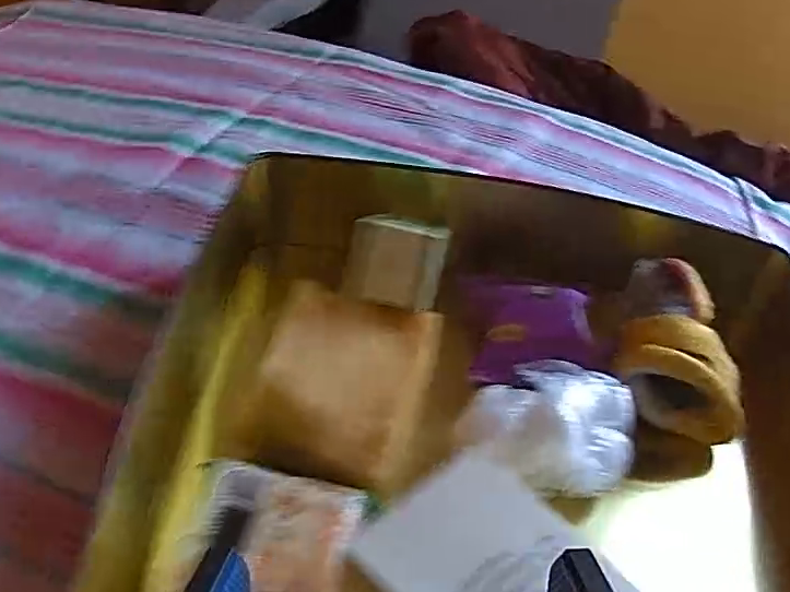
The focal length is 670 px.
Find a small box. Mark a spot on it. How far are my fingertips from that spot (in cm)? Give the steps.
Where the fingertips would meet: at (396, 558), depth: about 13.1 cm
Small box: at (397, 260), depth: about 24.8 cm
Ahead = object depth - fingertip depth = 24.8 - 13.1 = 11.7 cm
Right of the fingertips: about 0.0 cm
Down from the fingertips: about -8.0 cm
Distance = sqrt(ahead^2 + right^2 + down^2) = sqrt(11.7^2 + 0.0^2 + (-8.0)^2) = 14.2 cm
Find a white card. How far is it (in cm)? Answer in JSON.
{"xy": [521, 582], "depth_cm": 15.7}
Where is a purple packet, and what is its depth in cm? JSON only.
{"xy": [521, 324], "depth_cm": 26.9}
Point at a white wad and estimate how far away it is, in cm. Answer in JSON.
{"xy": [559, 423], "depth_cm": 22.4}
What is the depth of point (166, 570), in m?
0.201
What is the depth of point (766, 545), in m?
0.247
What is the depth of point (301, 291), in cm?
25.0
